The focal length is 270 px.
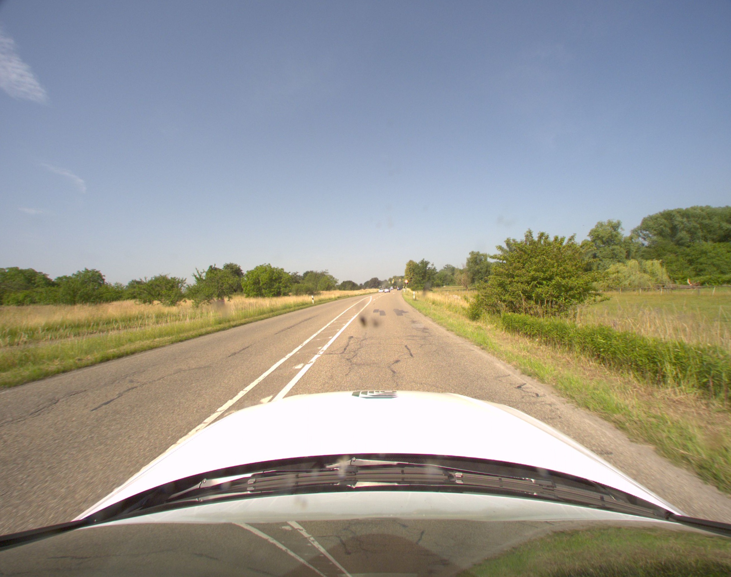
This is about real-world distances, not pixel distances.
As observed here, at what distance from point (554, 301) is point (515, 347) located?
2.63 metres

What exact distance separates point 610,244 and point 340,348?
98.4m

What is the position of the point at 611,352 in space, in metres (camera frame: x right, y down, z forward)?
(4.57, 1.23, 5.19)

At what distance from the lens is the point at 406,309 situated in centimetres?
1943

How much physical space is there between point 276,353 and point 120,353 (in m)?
3.85

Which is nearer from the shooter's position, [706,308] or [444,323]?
[444,323]

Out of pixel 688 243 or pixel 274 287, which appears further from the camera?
pixel 688 243

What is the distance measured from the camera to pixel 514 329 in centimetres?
907

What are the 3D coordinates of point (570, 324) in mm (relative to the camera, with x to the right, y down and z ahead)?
(4870, 916, 6648)

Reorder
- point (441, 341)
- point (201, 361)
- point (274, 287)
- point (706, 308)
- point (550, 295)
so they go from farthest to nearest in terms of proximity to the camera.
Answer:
point (274, 287)
point (706, 308)
point (550, 295)
point (441, 341)
point (201, 361)

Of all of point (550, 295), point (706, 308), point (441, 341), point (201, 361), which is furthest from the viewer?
point (706, 308)

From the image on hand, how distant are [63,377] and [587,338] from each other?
10.4 m

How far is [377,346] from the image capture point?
7.19 meters

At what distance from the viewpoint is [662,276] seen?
52228 mm

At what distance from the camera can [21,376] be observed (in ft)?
15.9

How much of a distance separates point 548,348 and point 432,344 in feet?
9.53

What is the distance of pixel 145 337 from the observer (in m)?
10.1

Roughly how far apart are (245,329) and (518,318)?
1015 centimetres

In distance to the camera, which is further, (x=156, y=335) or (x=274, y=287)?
(x=274, y=287)

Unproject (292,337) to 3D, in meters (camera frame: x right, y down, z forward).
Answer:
(-2.50, 1.60, 8.77)

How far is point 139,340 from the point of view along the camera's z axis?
8.46 meters

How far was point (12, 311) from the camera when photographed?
50.7 ft

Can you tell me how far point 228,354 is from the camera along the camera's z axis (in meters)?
6.58
